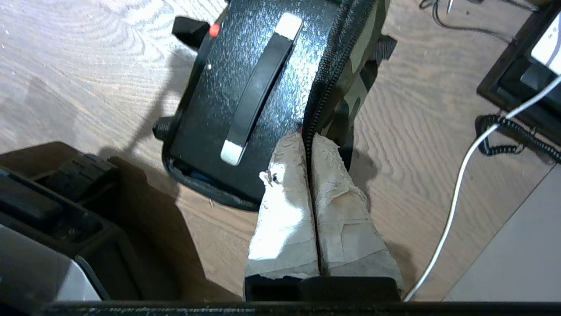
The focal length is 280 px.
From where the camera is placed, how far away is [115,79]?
0.515 metres

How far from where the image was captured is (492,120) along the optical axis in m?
0.493

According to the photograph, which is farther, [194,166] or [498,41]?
[498,41]

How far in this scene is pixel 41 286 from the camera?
0.309m

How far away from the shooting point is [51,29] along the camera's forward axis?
500mm

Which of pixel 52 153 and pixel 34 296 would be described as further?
pixel 52 153

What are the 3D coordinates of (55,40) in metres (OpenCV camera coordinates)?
(-0.406, -0.214, 0.503)

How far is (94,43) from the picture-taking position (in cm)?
50.3

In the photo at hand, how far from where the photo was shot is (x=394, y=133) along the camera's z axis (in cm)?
52.8

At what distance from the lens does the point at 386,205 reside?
558 mm

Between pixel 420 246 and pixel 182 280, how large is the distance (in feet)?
1.648

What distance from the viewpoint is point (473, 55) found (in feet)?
1.627

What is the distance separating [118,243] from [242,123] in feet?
0.741

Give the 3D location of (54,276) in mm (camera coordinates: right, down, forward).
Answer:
(-249, 127, 306)

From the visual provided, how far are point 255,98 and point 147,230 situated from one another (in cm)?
41.1

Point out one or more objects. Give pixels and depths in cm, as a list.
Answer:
- case (219, 92): 33.9 cm

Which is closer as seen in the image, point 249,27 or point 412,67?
point 249,27

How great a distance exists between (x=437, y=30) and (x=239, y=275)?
0.603 meters
